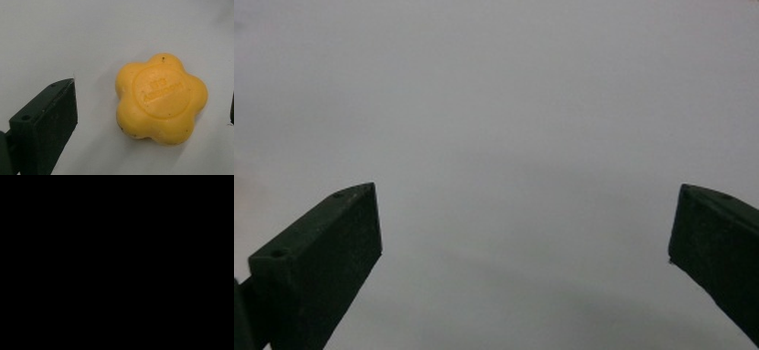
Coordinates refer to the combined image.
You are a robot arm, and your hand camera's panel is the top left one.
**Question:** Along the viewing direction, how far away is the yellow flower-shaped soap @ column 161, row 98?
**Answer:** Roughly 0.125 m.

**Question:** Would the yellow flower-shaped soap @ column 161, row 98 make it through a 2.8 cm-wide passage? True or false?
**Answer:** false

